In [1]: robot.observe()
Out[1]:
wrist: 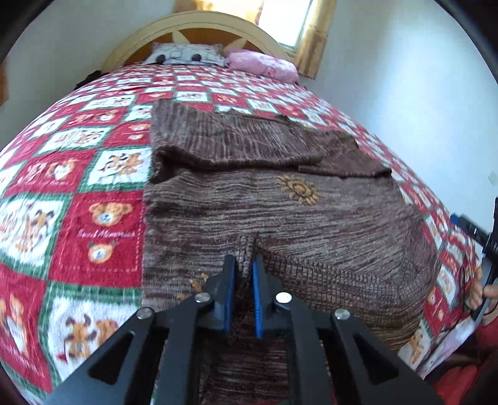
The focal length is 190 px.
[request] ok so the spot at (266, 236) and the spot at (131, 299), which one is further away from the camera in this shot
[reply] The spot at (266, 236)
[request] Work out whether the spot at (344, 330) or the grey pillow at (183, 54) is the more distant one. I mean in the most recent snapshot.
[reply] The grey pillow at (183, 54)
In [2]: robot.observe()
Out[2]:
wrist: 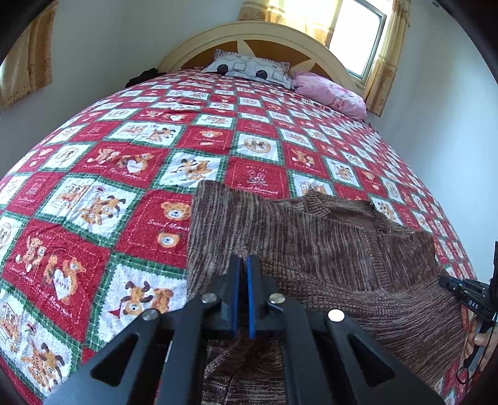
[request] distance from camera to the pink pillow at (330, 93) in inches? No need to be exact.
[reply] 39 inches
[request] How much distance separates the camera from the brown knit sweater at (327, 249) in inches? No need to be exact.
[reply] 7 inches
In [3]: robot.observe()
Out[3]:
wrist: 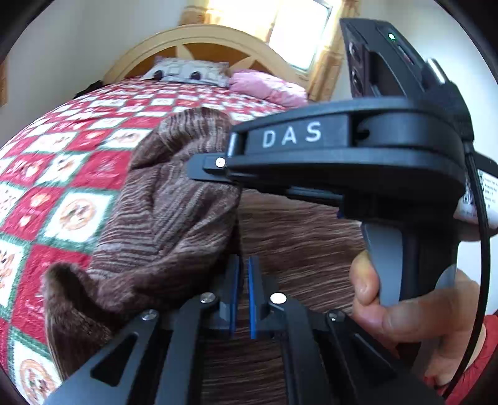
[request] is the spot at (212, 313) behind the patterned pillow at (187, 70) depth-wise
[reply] Nope
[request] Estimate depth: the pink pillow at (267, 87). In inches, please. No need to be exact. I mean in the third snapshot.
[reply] 42 inches
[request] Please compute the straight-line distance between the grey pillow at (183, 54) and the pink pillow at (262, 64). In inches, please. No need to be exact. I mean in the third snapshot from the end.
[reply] 23 inches
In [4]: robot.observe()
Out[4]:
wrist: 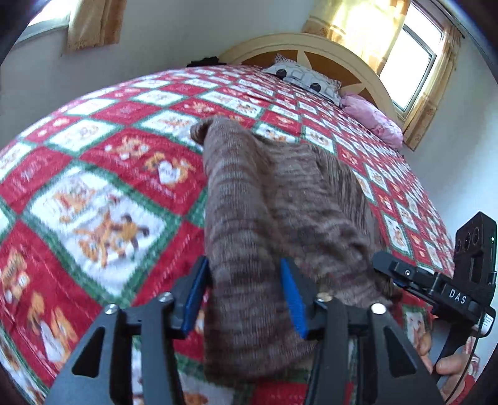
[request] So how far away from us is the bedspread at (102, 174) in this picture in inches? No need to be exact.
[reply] 6 inches
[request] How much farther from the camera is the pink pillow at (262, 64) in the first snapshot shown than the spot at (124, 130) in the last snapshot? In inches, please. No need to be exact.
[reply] 35 inches
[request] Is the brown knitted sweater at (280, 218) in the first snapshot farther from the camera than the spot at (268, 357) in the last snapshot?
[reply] Yep
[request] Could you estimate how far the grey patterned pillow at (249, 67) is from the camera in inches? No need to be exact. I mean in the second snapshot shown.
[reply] 39 inches
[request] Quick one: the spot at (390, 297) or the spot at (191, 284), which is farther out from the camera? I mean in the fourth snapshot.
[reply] The spot at (390, 297)
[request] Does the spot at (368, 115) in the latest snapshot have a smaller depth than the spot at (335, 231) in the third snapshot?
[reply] Nope
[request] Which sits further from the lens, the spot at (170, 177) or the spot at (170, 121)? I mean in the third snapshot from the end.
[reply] The spot at (170, 121)
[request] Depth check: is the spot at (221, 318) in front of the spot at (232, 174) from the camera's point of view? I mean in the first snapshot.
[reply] Yep
